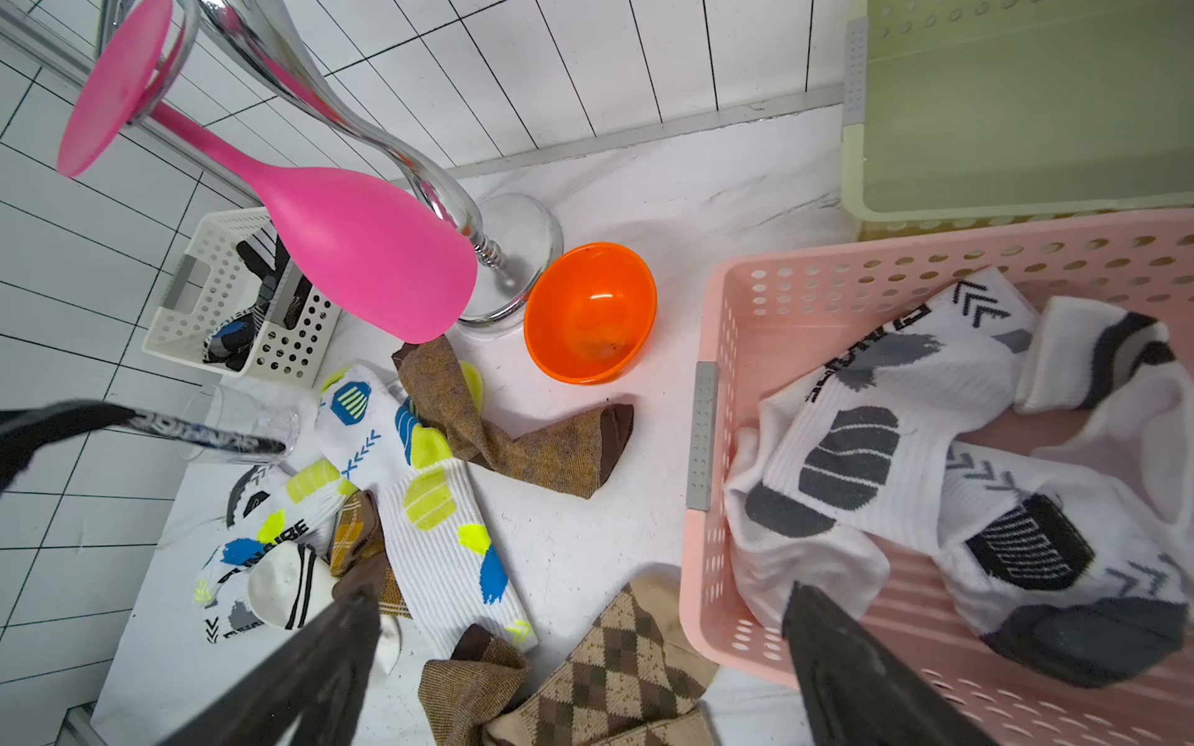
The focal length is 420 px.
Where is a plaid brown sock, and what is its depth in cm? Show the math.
Position in the image: (358, 563)
Edge pixels: (331, 571), (384, 554)
Apparent size = √((384 - 331)² + (571 - 554)²) = 56 px
True size ≈ 5.2 cm
Distance = focal length · true size / apparent size = 420 · 5.2 / 56 = 39.0 cm
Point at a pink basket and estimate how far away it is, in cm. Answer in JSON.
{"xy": [790, 306], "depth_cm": 28.9}
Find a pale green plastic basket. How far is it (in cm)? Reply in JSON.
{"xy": [1022, 107], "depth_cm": 29.2}
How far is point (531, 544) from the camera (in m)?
0.349
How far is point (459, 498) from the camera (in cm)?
37.6
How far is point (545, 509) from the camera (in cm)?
35.3
